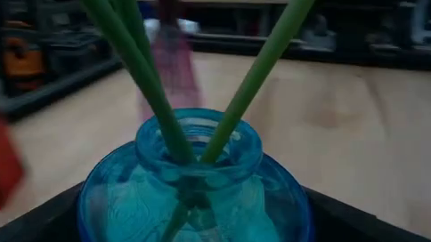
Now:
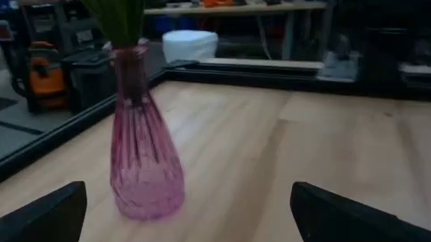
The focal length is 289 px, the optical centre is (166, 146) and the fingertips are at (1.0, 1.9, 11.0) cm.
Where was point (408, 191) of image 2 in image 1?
[376, 122]
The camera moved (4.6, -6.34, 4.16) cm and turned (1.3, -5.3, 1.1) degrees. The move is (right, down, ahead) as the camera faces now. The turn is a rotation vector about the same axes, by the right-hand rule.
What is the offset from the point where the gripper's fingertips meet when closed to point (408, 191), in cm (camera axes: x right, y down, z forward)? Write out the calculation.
In image 1: (376, 122)
Lens distortion: small
Corrected for the turn = (376, 122) rotated by (-1.3, 5.3, -1.1) degrees = (419, 122)
Disparity in y = 122 − 191 = -69 px
Pixels from centre = 122 − 146 = -24 px
Depth = (focal length × move down − pixels from centre × move ahead) / disparity = (289 × (-6.34) − (-24) × 4.16) / (-69) = (-1832.26 − (-99.84)) / (-69) = -1732.42 / (-69) = 25.1 cm
Right of the camera ≈ 21.3 cm
Down from the camera ≈ 4.0 cm
From the fingertips = (right, down, depth) − fingertips = (21.3, 4.0, 25.1) − (1.0, 1.9, 11.0) = (20.3, 2.1, 14.1) cm
Between the fingers? no
